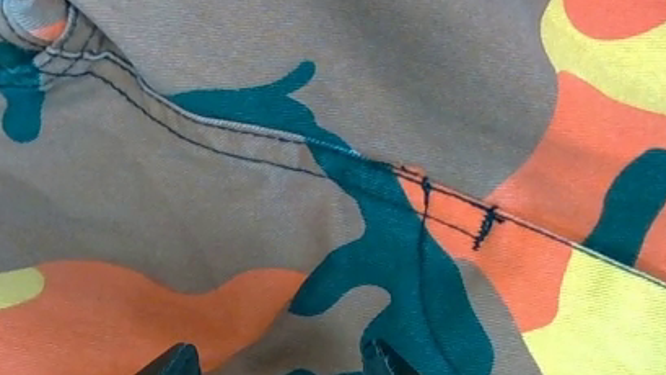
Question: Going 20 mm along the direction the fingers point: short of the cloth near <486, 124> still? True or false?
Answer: True.

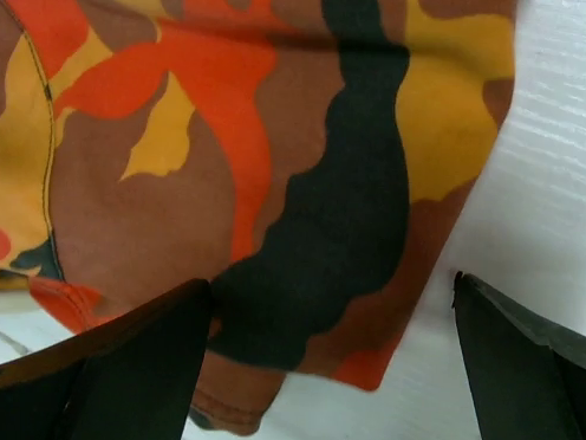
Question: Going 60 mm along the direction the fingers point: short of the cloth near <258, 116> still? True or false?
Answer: False.

